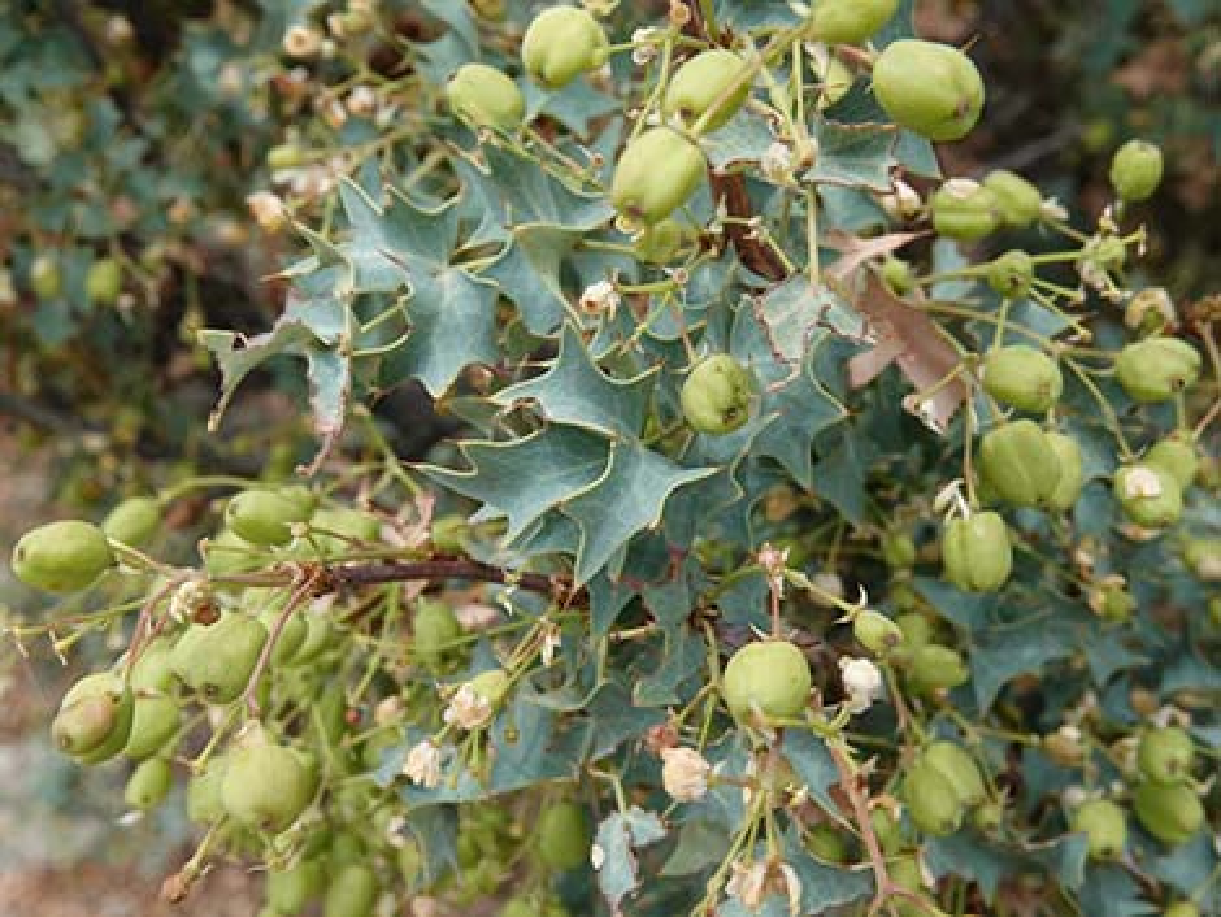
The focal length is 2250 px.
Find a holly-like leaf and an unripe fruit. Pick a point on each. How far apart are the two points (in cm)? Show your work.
Holly-like leaf: at (526, 474), depth ~ 23.5 cm
Unripe fruit: at (928, 89), depth ~ 22.5 cm
Difference across the image ~ 5.6 cm
Depth difference = 23.5 - 22.5 = 1.0 cm
Straight-line distance = sqrt(difference across the image**2 + depth difference**2) = sqrt(5.6**2 + 1.0**2) = 5.7 cm
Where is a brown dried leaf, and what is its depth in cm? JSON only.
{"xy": [907, 351], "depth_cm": 26.9}
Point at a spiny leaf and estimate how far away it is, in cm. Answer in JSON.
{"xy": [585, 393], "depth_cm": 23.3}
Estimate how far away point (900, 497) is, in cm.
29.8
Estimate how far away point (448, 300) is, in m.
0.252
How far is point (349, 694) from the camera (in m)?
0.278
